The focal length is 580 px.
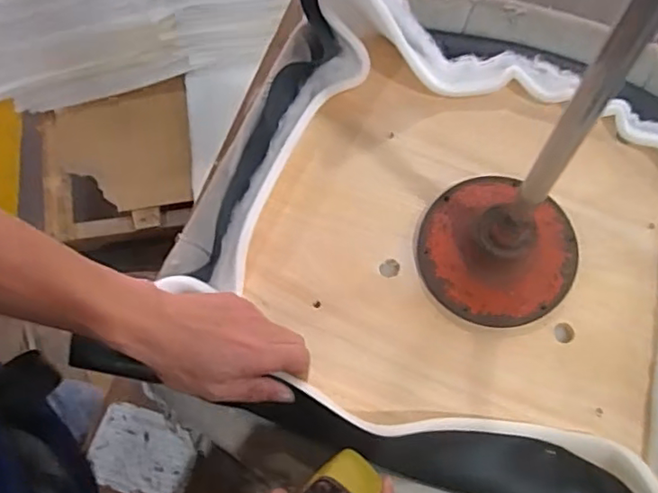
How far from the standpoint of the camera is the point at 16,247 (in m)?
0.392

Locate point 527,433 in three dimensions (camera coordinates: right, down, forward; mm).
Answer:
(170, 159, 470)

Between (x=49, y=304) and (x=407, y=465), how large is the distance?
11.65 inches

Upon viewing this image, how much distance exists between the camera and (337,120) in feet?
1.984

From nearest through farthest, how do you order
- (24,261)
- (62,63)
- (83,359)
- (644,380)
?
(24,261) < (83,359) < (644,380) < (62,63)

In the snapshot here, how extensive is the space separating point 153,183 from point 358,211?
125.7 centimetres

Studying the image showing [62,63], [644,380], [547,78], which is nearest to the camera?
[644,380]

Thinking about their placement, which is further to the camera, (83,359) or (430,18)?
(430,18)

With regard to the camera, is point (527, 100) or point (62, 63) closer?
point (527, 100)

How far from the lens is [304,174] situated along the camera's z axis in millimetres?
590

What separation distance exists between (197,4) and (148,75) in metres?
0.302

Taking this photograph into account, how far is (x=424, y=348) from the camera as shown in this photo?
510mm

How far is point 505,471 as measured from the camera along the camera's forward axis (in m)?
0.471

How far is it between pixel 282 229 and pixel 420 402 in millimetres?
211

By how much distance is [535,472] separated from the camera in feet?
1.543

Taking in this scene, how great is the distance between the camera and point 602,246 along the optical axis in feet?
1.779

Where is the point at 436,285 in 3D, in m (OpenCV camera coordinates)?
(0.100, 0.037, 0.526)

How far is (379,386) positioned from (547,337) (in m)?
0.161

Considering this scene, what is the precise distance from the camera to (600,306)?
523 millimetres

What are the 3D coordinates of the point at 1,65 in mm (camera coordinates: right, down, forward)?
(-865, -474, 1648)

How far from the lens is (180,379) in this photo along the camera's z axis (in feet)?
1.418

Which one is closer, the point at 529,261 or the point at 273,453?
the point at 273,453

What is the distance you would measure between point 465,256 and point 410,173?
106 millimetres
